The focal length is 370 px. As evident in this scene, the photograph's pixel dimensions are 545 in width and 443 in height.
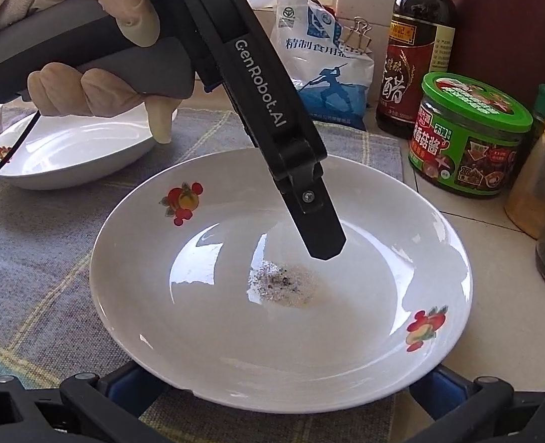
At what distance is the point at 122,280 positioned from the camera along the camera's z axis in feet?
0.484

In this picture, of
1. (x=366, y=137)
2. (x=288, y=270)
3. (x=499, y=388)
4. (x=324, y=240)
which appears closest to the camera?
(x=499, y=388)

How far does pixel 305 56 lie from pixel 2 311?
1.163ft

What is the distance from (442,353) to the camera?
0.343 ft

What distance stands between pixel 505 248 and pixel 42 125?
429 millimetres

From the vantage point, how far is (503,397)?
69 millimetres

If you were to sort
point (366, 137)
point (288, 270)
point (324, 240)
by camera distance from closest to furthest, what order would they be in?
1. point (324, 240)
2. point (288, 270)
3. point (366, 137)

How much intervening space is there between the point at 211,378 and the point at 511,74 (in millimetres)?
375

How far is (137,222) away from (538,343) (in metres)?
0.224

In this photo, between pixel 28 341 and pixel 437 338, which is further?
pixel 28 341

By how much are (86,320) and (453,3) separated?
1.298 feet

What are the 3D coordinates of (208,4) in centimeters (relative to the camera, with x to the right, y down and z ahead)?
(-2.3, -7.9, 11.7)

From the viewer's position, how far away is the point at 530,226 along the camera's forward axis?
0.782 feet

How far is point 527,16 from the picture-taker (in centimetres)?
25.8

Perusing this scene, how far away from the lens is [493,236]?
0.238 m

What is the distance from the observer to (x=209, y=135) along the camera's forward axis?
340 millimetres

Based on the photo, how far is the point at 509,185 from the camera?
28.6 cm

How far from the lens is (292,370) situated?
0.439ft

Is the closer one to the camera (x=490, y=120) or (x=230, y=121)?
(x=490, y=120)

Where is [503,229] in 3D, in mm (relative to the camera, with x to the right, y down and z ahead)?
(175, 1, 246)

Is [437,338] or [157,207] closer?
[437,338]

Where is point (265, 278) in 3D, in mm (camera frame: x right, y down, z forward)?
(-3, 26, 171)

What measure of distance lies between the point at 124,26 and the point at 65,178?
137 millimetres
